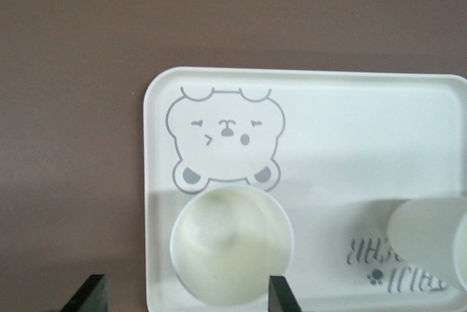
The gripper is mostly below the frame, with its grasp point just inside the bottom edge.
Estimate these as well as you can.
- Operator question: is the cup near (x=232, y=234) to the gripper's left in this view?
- Nope.
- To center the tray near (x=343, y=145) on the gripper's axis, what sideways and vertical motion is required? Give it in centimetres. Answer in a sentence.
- To line the gripper up with the tray near (x=343, y=145) in its own frame, it should move 13 centimetres to the right and 8 centimetres up.
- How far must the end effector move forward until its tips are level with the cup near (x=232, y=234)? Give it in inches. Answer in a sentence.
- The remaining forward travel before the fingers are even with the cup near (x=232, y=234) is 4 inches.
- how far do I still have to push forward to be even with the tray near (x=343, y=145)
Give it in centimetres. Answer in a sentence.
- Only counting the approach direction, the tray near (x=343, y=145) is forward of the fingertip plane by 13 centimetres.
